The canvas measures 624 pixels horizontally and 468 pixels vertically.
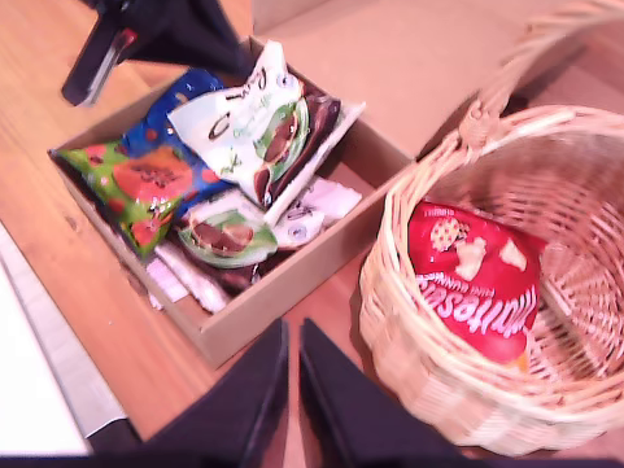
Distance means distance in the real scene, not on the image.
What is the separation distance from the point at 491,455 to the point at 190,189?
0.272m

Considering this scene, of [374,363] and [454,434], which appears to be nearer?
[454,434]

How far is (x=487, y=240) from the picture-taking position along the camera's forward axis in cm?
39.2

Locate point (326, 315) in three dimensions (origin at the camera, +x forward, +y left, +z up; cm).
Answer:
(43.5, -1.0, -6.0)

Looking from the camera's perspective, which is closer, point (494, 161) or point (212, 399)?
point (212, 399)

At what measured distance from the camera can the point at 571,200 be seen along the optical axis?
441 mm

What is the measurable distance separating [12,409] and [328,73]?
0.344 metres

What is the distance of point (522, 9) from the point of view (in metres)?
0.525

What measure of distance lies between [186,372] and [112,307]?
0.078 metres

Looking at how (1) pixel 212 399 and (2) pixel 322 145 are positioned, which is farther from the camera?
(2) pixel 322 145

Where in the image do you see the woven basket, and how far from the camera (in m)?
(431, 381), 0.325 m

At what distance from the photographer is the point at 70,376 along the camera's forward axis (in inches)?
16.09

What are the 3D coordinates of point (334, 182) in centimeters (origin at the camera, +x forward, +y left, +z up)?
(49.5, -1.9, 4.4)

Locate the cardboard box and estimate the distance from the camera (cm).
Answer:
(289, 276), 39.3 cm

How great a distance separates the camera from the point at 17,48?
588mm

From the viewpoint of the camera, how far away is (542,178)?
0.428 meters

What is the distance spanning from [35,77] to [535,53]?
465 millimetres

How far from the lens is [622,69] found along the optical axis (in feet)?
1.869

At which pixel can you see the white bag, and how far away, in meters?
(254, 135), 0.444 meters

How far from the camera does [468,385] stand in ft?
0.992
